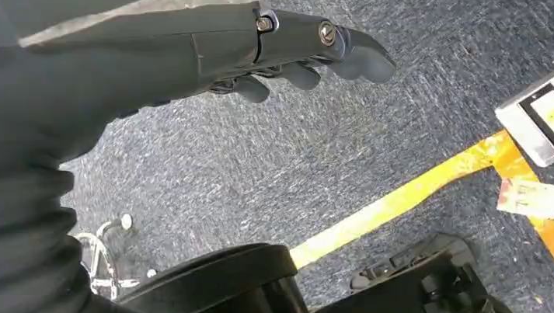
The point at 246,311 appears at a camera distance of 5.3 inches.
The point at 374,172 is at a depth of 25.8 inches.
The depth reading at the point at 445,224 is 22.3 inches.
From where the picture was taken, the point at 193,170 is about 37.9 inches away.
